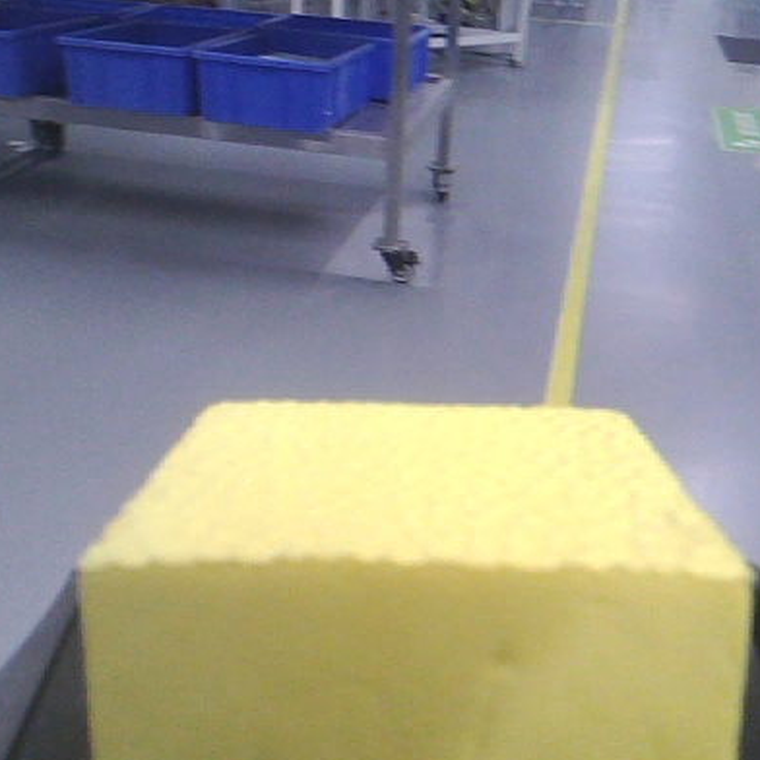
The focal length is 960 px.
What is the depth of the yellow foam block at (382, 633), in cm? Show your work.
Real span ≈ 5.3 cm
Edges: (84, 633), (749, 633)
Span in pixels = 749 - 84 = 665 px
Depth = focal length · real span / span in pixels = 960 · 5.3 / 665 = 7.7 cm
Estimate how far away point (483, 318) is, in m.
2.371
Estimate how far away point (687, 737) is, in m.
0.079
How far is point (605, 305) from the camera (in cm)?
246.4
